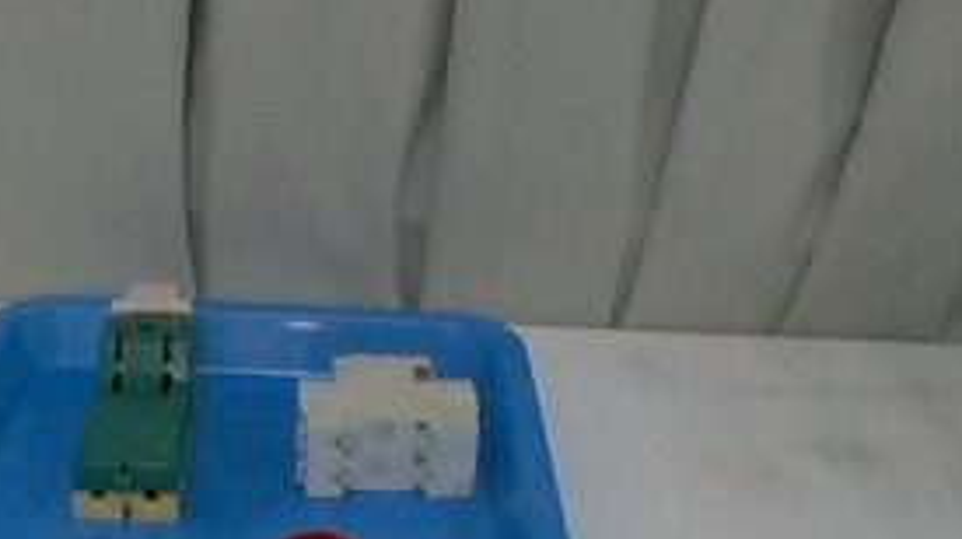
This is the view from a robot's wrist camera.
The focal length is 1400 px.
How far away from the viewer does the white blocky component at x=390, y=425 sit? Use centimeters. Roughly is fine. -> approximately 59 cm
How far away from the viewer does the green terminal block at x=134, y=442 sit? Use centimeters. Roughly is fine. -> approximately 58 cm
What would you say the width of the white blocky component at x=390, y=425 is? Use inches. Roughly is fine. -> approximately 3 in
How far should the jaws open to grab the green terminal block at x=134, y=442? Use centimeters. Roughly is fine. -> approximately 4 cm
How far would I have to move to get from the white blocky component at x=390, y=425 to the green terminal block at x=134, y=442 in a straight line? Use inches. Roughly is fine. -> approximately 4 in
